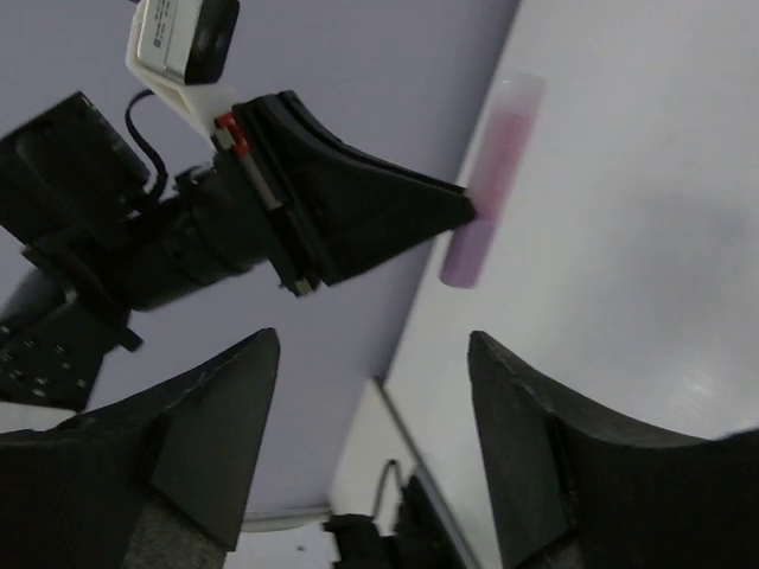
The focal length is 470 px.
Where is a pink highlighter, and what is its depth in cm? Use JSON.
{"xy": [517, 94], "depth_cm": 21.4}
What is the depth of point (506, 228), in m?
0.521
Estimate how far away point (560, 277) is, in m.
0.441
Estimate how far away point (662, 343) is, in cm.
34.1
